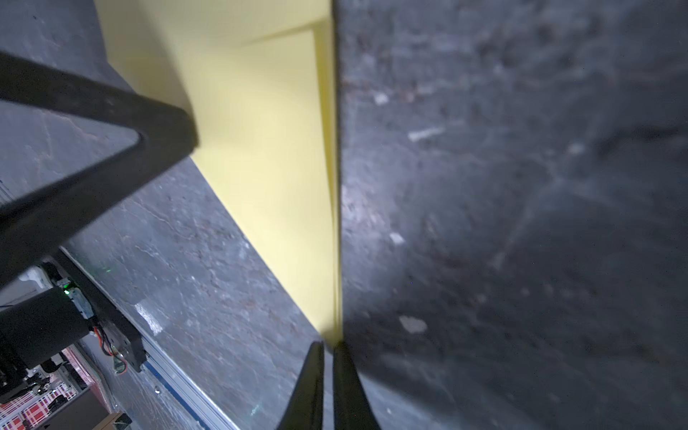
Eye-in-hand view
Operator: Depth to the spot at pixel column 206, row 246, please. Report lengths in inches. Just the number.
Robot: 4.6
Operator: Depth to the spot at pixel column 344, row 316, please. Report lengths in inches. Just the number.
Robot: 3.4
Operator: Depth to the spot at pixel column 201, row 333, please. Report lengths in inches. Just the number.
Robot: 6.4
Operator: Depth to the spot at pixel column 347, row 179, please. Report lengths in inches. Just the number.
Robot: 2.6
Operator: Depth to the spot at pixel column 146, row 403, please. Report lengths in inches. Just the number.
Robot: 14.6
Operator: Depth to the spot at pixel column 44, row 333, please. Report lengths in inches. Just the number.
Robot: 9.5
